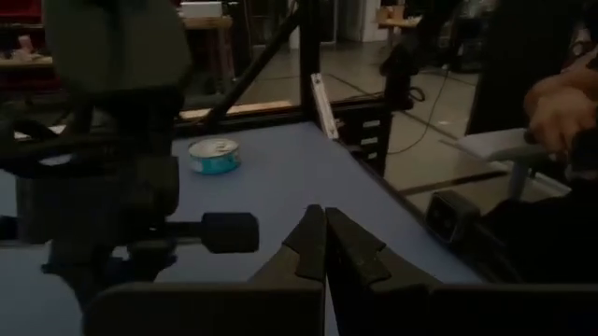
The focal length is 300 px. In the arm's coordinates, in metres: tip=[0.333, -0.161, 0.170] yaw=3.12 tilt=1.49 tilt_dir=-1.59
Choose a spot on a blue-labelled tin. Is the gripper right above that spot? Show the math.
Blue-labelled tin: pixel (212, 152)
Going straight down, the gripper lands: below the image
Gap right in the image ≈ -0.156 m
Gap up in the image ≈ 0.367 m
Image right, in the arm's axes = (cos(yaw), sin(yaw)) = (cos(3.12), sin(3.12)) = (-1.000, 0.022)
Image up, in the arm's axes = (-sin(yaw), cos(yaw)) = (-0.022, -1.000)
Move = gap right · image right + gap up · image up = -0.156 · (-1.000, 0.022) + 0.367 · (-0.022, -1.000) = (0.148, -0.370) m
Goal = tip + move = (0.333, -0.161) + (0.148, -0.370) = (0.481, -0.531) m
Length of the move = √(0.148² + (-0.370)²) = 0.399 m
Lined up (within 0.02 m)? 0.399 ≥ 0.02, so no
